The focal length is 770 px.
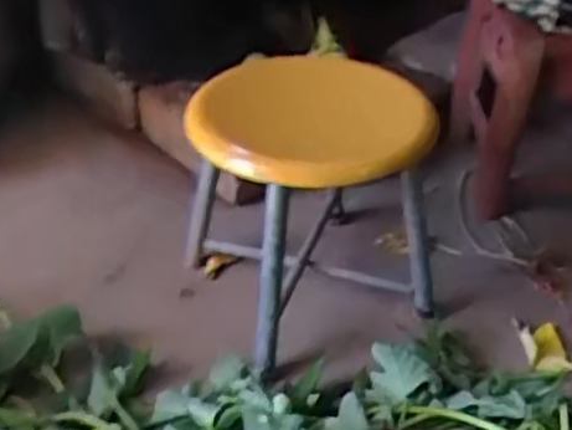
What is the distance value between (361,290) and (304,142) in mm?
262

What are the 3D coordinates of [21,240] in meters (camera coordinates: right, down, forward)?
(-0.391, 0.038, 1.140)

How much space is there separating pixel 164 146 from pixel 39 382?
590 millimetres

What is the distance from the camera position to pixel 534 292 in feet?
3.617

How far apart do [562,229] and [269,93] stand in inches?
20.64

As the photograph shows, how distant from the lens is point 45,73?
1.539 m

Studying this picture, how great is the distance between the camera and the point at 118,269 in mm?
1127

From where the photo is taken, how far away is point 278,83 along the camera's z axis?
1.082 meters

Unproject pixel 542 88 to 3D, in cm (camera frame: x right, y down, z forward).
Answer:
(37.8, -18.6, 114.2)

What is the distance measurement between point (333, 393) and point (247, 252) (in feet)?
0.759

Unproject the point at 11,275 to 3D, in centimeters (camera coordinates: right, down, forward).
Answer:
(-41.5, 9.1, 116.8)

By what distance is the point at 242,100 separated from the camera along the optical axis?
3.786 feet

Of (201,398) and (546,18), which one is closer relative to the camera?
(201,398)

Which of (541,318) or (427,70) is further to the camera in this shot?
(427,70)

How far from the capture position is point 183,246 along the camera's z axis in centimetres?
110.2

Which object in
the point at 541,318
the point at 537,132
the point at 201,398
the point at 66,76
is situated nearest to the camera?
the point at 201,398

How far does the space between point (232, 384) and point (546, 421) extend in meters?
0.345

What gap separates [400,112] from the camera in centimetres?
104.8

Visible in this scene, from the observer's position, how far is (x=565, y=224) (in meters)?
1.229

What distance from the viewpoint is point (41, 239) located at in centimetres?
113.4

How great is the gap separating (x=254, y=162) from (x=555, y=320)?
0.493 metres

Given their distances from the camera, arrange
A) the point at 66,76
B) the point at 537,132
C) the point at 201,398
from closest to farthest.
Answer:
the point at 201,398
the point at 537,132
the point at 66,76

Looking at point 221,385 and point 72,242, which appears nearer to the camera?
point 221,385
